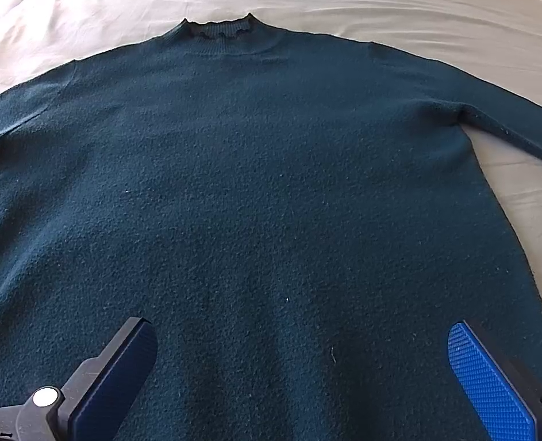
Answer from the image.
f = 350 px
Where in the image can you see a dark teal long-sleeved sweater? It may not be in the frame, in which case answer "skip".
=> <254, 206>
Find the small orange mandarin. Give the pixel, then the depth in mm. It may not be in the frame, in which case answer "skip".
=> skip
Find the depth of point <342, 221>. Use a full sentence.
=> The camera's distance to point <342, 221> comes out to 252 millimeters.
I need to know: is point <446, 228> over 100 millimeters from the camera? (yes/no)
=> Yes
